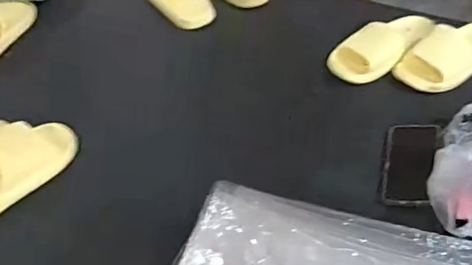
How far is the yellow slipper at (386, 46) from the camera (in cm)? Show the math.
Edge pixels: (337, 78), (427, 18)
Physical span across the view ≈ 20.9 cm
Span in the image = √((427 − 337)² + (78 − 18)²) = 108 px
Focal length ≈ 440 px
Depth = focal length × physical span / span in the image = 440 × 20.9 / 108 = 85.1 cm
